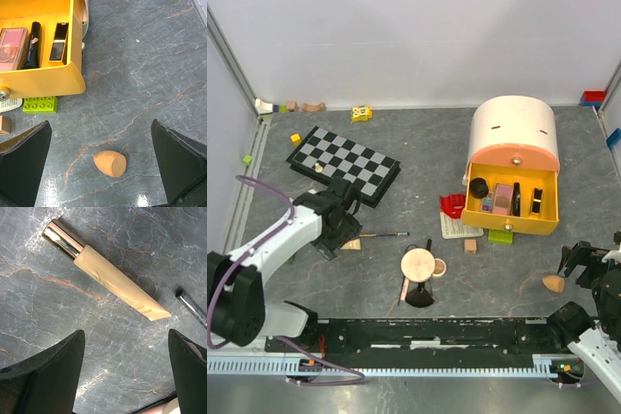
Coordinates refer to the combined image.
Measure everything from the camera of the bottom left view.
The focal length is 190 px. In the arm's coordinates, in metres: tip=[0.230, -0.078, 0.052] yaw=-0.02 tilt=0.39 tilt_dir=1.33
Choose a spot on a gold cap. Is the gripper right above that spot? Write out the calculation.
Gold cap: at (63, 239)
Where the gripper would land: (121, 308)
Offset right in the picture ≈ -0.042 m
Offset up in the picture ≈ 0.068 m
Picture right, in the arm's axes = (cos(yaw), sin(yaw)) = (cos(-0.02), sin(-0.02)) = (1.000, -0.020)
Picture up, in the arm's axes = (-sin(yaw), cos(yaw)) = (0.020, 1.000)
Move = offset right * picture right + offset up * picture up = -0.042 * (1.000, -0.020) + 0.068 * (0.020, 1.000) = (-0.041, 0.069) m
New position = tip + move = (0.230, -0.078) + (-0.041, 0.069) = (0.189, -0.009) m
Length of the move = sqrt((-0.041)^2 + 0.069^2) = 0.080 m
Lined up (within 0.02 m)? 0.080 >= 0.02, so no
